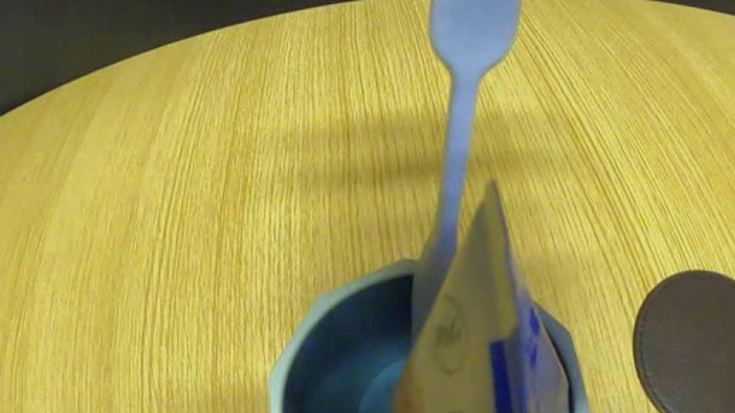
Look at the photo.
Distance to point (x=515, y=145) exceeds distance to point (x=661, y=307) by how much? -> About 3.3 inches
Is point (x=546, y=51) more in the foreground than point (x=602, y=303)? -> No
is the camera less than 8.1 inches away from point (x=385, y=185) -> No
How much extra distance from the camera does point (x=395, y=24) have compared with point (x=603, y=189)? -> About 4.4 inches
